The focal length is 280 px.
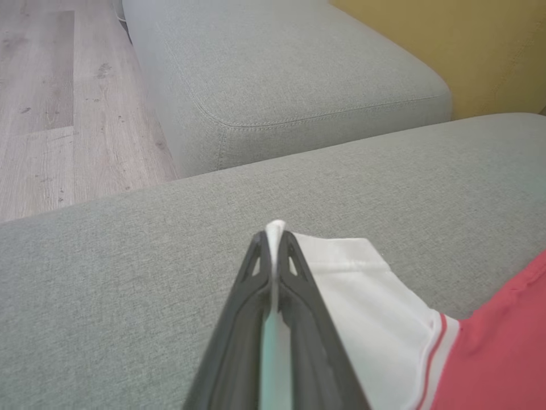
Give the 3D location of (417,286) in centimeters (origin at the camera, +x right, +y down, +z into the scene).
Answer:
(10.7, 6.1, 20.1)

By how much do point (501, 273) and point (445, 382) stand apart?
0.12 meters

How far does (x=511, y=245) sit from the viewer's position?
9.30 inches

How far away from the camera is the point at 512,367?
0.536 ft

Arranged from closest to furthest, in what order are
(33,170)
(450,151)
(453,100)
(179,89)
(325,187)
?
(325,187) → (450,151) → (179,89) → (453,100) → (33,170)

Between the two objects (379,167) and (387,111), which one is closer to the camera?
(379,167)

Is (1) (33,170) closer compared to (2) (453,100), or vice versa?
(2) (453,100)

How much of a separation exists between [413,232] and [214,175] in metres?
0.20

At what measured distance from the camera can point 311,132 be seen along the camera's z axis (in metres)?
0.45

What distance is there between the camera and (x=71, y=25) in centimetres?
142.7

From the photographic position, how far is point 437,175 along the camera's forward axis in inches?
11.90

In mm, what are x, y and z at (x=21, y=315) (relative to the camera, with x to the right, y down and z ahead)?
(-163, 71, 169)

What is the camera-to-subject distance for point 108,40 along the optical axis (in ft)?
4.41

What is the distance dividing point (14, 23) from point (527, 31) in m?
2.13

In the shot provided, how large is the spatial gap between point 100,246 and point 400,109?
0.52 meters

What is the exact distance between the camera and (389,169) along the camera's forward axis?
30.5 centimetres

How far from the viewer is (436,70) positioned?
2.142ft

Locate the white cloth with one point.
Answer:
(364, 290)
